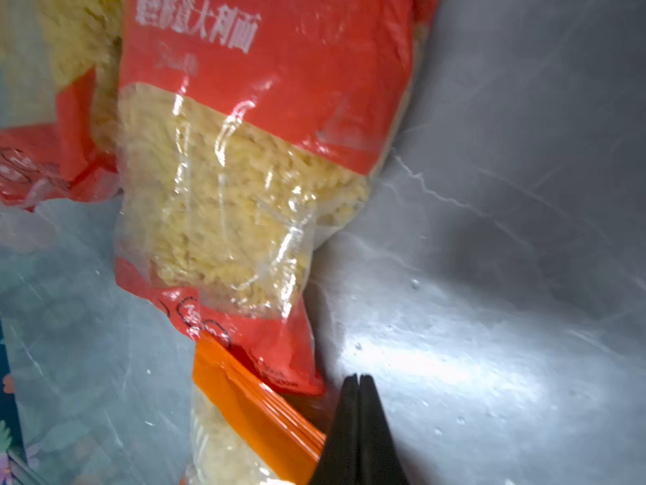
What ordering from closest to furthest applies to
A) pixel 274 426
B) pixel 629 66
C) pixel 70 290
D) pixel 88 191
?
pixel 629 66 < pixel 274 426 < pixel 88 191 < pixel 70 290

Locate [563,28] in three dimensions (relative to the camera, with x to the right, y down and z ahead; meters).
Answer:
(0.090, -0.075, 0.088)

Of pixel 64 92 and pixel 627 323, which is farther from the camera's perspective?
pixel 64 92

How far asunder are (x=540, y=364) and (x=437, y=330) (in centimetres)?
4.4

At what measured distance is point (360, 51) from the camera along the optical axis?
0.285 feet

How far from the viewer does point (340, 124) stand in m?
0.094

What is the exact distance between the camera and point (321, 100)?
0.304 feet

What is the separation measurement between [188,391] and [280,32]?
25.2 cm

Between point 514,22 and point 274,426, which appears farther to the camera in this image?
point 274,426

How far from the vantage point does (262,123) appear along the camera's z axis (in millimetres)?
102

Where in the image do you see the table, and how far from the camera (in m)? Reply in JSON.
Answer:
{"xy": [539, 251], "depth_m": 0.102}

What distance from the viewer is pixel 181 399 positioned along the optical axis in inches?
9.78

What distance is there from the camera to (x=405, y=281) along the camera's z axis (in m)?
0.133

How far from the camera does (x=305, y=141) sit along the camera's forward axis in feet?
0.318

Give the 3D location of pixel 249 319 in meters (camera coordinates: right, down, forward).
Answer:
(-0.037, 0.038, 0.148)

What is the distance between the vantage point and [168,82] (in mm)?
118

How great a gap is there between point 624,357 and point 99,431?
46.1 cm

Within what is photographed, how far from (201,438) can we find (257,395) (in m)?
0.044
